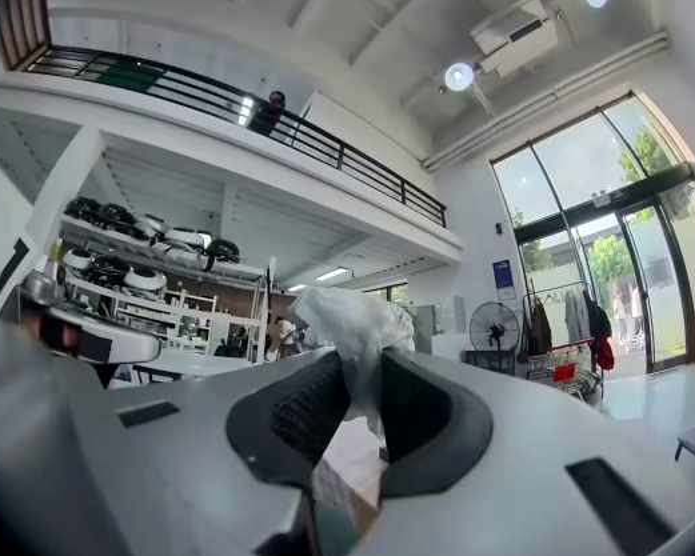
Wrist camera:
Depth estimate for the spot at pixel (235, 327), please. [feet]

About 19.5 ft.

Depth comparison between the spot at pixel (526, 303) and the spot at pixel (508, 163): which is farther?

The spot at pixel (508, 163).

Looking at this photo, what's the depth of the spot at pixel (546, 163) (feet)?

About 7.6 ft.

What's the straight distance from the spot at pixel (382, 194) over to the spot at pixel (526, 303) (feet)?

About 9.2 ft.

